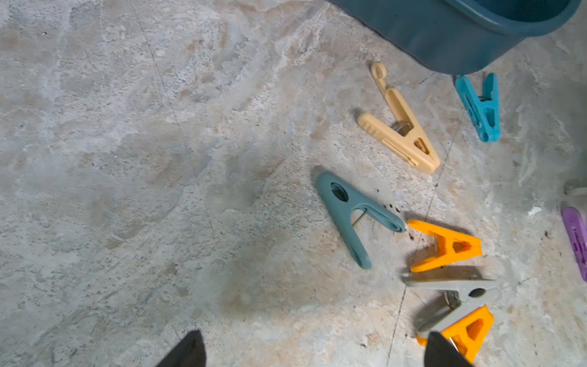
(1) Given 40 centimetres, is pixel (553,339) nearer the camera than that? Write 1 for yes and 0 for no.
Solution: 1
(2) How much distance separates the camera from pixel (184,227)? No need to be exact. Don't use digits.
Solution: Eighteen centimetres
(3) From the camera, how far is pixel (63,20)? No need to be exact. Don't use digits.
Solution: Nineteen centimetres
(4) So which is further, pixel (5,210) or pixel (136,1)?
Solution: Pixel (136,1)
(5) Guess how far pixel (261,212) is from the lens. No need to be exact. Don't use digits.
Solution: Eighteen centimetres
